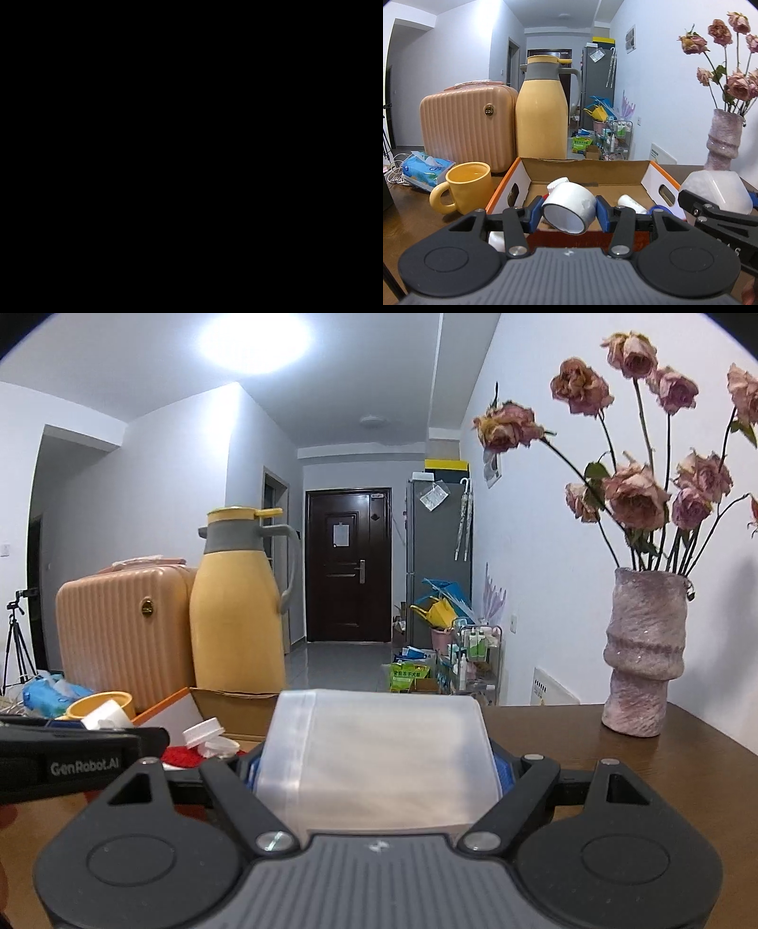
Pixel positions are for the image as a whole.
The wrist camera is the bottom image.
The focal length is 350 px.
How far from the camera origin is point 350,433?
12.106 ft

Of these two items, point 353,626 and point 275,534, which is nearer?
point 275,534

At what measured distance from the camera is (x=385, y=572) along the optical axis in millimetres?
4563

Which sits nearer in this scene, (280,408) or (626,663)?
(626,663)

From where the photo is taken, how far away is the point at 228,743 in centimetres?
29.9

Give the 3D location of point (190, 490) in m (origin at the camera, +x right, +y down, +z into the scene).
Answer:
(-1.583, -1.373, 2.391)

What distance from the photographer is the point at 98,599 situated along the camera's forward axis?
0.424 metres

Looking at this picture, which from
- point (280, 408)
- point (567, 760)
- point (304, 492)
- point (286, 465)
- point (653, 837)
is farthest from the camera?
point (304, 492)

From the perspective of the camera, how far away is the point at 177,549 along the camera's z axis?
98.45 inches

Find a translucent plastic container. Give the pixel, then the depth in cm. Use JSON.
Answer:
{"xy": [379, 740], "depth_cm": 11.2}

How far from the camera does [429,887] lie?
44 mm

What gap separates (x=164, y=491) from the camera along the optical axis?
2397 millimetres

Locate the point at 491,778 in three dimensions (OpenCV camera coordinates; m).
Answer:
(0.035, 0.038, 0.102)

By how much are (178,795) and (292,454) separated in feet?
15.705

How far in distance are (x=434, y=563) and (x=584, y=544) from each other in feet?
6.499

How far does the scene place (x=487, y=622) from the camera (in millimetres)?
2290

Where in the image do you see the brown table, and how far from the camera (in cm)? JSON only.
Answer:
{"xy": [584, 735], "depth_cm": 43.5}

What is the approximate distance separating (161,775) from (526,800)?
89 mm

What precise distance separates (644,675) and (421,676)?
2290 mm
